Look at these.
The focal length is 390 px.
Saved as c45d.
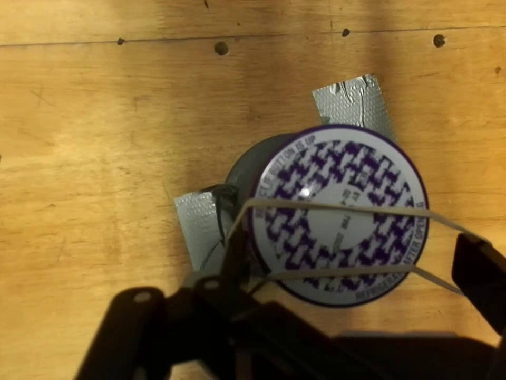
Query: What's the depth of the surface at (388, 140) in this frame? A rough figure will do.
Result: Approximately 138 mm.
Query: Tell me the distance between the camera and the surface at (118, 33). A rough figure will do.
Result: Approximately 278 mm.
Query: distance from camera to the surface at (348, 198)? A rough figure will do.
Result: Approximately 138 mm.
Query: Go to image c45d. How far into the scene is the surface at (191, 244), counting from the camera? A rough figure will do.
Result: Approximately 271 mm.
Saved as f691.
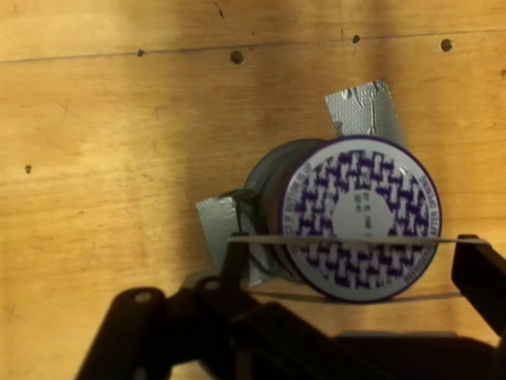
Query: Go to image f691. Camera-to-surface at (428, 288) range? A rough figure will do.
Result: Approximately 285 mm.
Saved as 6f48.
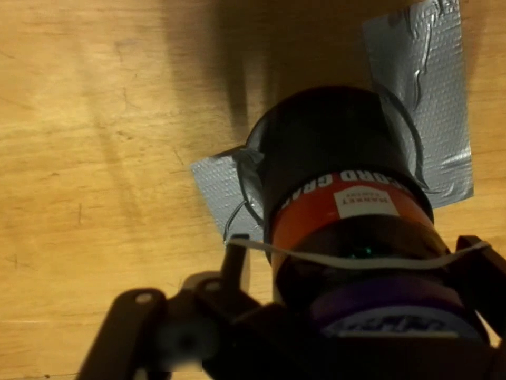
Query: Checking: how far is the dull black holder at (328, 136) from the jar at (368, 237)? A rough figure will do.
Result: Approximately 68 mm.
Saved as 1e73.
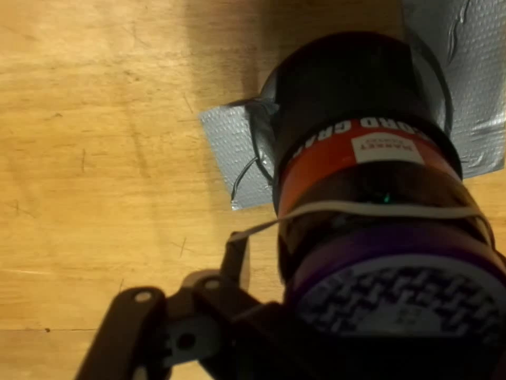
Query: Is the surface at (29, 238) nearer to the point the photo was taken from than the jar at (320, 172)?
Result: No.
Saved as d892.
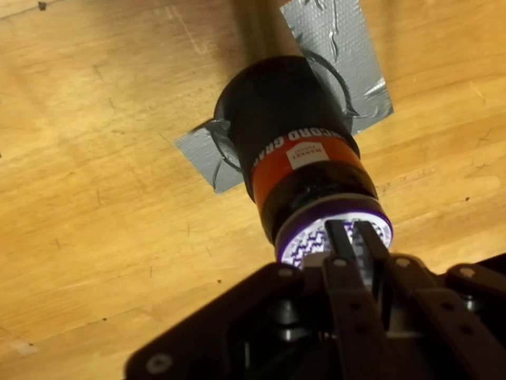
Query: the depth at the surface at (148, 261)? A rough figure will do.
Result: Approximately 394 mm.
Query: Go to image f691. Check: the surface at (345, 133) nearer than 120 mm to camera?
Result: No.
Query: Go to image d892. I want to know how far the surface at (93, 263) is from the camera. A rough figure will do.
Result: Approximately 380 mm.
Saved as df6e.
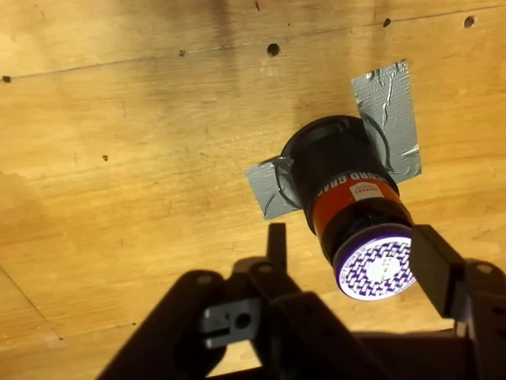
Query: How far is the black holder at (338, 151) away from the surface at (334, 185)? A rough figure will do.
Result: Approximately 40 mm.
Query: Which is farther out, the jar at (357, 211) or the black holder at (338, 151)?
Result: The black holder.
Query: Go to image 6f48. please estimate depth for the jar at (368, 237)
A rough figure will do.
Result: Approximately 130 mm.
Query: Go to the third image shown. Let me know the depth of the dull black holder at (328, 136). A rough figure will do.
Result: Approximately 183 mm.
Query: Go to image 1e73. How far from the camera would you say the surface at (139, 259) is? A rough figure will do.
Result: Approximately 293 mm.
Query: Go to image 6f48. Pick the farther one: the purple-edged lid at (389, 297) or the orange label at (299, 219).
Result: The orange label.
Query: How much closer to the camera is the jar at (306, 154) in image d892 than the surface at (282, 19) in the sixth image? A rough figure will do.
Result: 71 mm.
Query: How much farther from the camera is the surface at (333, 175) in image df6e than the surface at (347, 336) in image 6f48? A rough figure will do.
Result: 204 mm.
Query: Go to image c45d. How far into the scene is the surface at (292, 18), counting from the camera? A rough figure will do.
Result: Approximately 279 mm.
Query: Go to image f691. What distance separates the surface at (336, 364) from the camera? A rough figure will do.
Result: Approximately 74 mm.
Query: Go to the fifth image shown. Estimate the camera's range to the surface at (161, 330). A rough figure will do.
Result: Approximately 487 mm.
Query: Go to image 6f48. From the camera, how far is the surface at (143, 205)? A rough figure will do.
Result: Approximately 255 mm.
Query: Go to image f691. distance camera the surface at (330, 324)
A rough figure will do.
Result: Approximately 286 mm.
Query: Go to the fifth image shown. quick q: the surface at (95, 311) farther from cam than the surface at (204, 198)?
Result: Yes.
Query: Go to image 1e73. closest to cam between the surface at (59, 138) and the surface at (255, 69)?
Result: The surface at (255, 69).
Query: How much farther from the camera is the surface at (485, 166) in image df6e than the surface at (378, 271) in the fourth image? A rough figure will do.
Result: 299 mm.
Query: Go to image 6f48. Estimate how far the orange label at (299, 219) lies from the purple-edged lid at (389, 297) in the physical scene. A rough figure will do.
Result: Approximately 51 mm.
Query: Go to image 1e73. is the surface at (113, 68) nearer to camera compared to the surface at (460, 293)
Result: No.
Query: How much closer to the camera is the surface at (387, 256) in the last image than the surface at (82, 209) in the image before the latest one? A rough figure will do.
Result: 78 mm.
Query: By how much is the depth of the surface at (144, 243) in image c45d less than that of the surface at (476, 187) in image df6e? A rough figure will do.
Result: 137 mm.
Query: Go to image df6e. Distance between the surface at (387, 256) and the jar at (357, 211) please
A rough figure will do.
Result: Approximately 37 mm.
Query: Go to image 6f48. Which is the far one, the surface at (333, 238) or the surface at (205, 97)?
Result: The surface at (205, 97).
